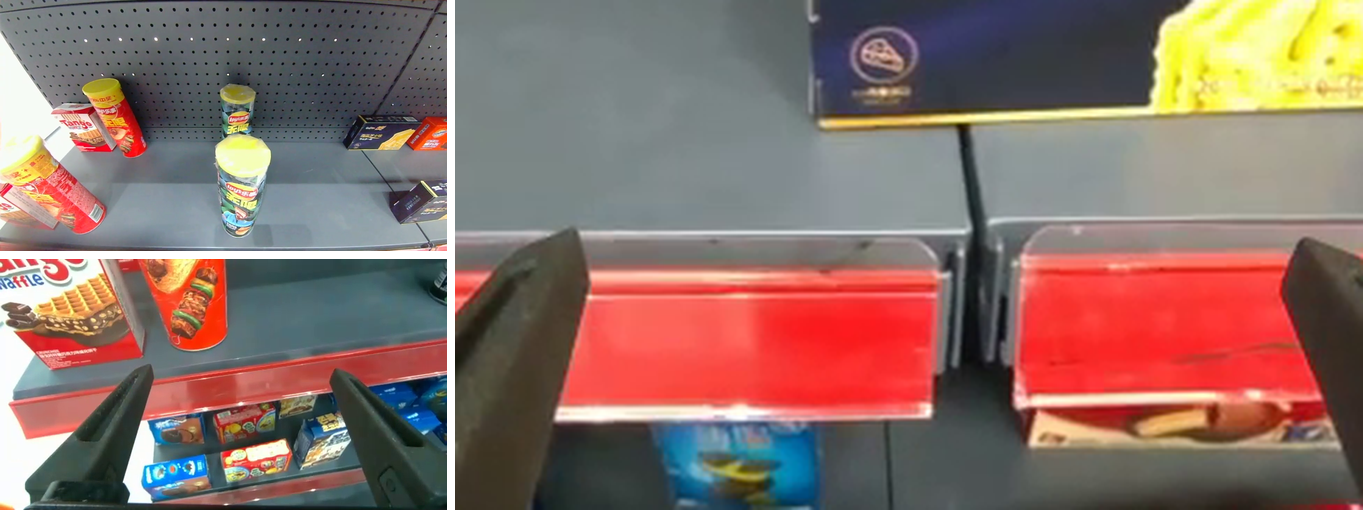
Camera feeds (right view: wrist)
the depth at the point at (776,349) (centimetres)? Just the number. 21.5
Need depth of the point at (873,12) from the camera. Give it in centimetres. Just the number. 21.9
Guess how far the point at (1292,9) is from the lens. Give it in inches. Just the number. 9.0
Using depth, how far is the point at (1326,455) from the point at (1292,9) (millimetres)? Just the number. 470
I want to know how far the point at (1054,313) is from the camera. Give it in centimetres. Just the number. 21.7
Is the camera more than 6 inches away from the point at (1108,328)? Yes
